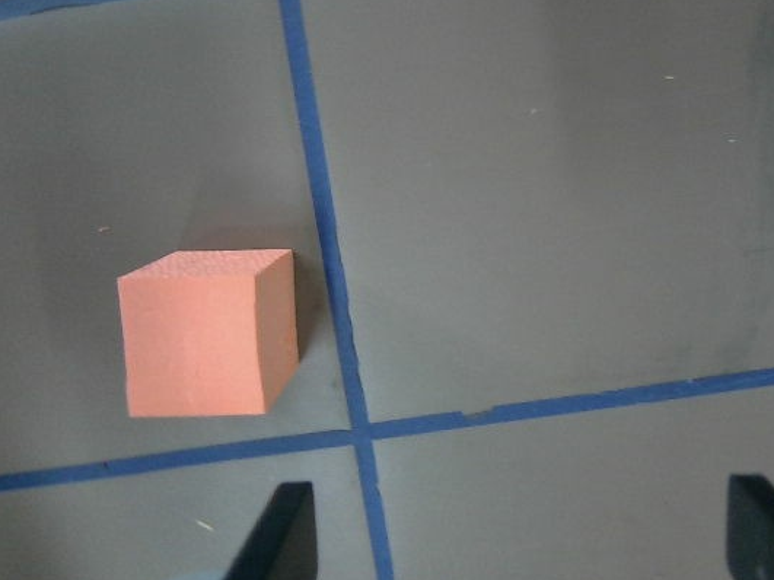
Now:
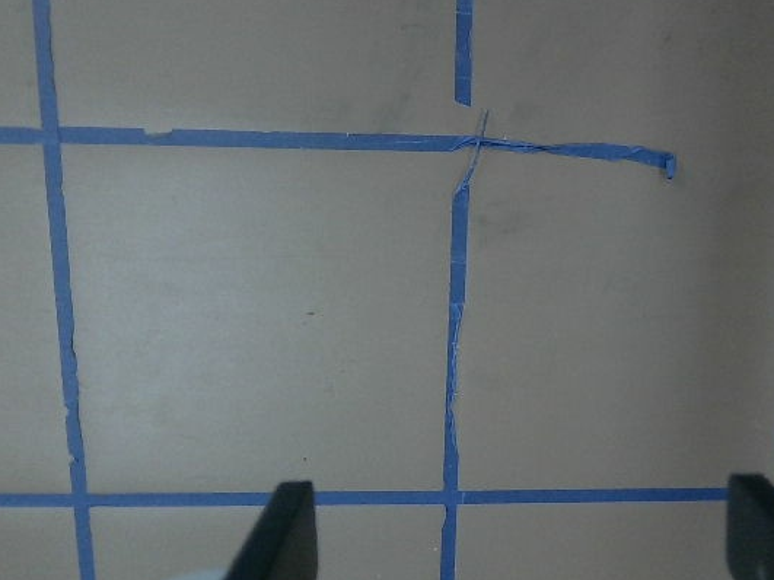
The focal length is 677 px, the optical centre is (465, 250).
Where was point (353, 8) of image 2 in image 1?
[686, 244]
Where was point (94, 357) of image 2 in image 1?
out of view
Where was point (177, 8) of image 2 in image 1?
[487, 279]
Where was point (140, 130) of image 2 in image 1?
[457, 413]
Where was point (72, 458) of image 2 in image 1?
out of view
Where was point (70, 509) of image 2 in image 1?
out of view
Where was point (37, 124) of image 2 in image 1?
[346, 424]
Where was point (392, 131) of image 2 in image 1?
[741, 369]
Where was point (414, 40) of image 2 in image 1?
[759, 266]
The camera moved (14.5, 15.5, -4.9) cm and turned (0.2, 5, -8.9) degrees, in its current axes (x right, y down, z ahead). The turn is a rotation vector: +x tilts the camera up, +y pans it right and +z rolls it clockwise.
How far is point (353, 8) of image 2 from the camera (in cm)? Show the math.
In image 1: (686, 244)
Lens distortion: small
With the camera's turn undone = (686, 244) rotated by (-0.2, -5, 8.9) degrees = (621, 275)
Disparity in x = 621 - 353 = 268 px
Pixels from centre = 621 - 465 = 156 px
Depth = (focal length * move right - pixels from centre * move ahead) / disparity = (677 * 14.5 - 156 * (-4.9)) / 268 = (9816.5 - (-764.4)) / 268 = 10580.9 / 268 = 39.5 cm
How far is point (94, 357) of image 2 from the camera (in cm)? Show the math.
In image 1: out of view, so can't triangulate
Estimated depth ≈ 42.9 cm
